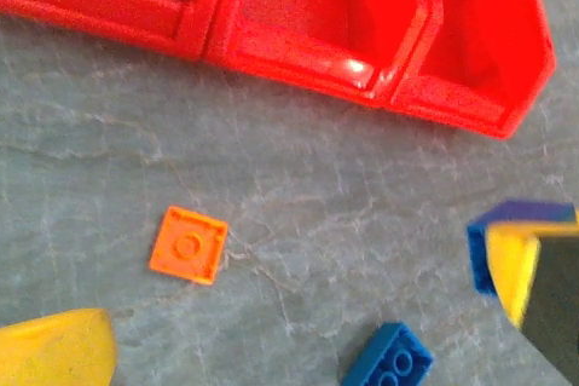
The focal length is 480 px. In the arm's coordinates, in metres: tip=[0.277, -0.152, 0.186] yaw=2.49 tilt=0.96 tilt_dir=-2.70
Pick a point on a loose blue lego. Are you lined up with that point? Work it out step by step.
Loose blue lego: pixel (387, 374)
Spot straight below the gripper: (152, 334)
Gap right in the image ≈ 0.124 m
Gap up in the image ≈ -0.021 m
Image right, in the arm's axes = (cos(yaw), sin(yaw)) = (cos(2.49), sin(2.49)) = (-0.795, 0.606)
Image up, in the arm's axes = (-sin(yaw), cos(yaw)) = (-0.606, -0.795)
Move = gap right · image right + gap up · image up = 0.124 · (-0.795, 0.606) + (-0.021) · (-0.606, -0.795) = (-0.086, 0.092) m
Target = tip + move = (0.277, -0.152) + (-0.086, 0.092) = (0.191, -0.060) m
Distance to move = √((-0.086)² + 0.092²) = 0.126 m
Lined up (within 0.02 m)? 0.126 ≥ 0.02, so no
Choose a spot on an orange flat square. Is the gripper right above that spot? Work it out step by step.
Orange flat square: pixel (189, 245)
Spot straight below the gripper: (152, 334)
Gap right in the image ≈ 0.012 m
Gap up in the image ≈ 0.044 m
Image right, in the arm's axes = (cos(yaw), sin(yaw)) = (cos(2.49), sin(2.49)) = (-0.795, 0.606)
Image up, in the arm's axes = (-sin(yaw), cos(yaw)) = (-0.606, -0.795)
Move = gap right · image right + gap up · image up = 0.012 · (-0.795, 0.606) + 0.044 · (-0.606, -0.795) = (-0.036, -0.028) m
Target = tip + move = (0.277, -0.152) + (-0.036, -0.028) = (0.241, -0.180) m
Distance to move = √((-0.036)² + (-0.028)²) = 0.046 m
Lined up (within 0.02 m)? 0.046 ≥ 0.02, so no
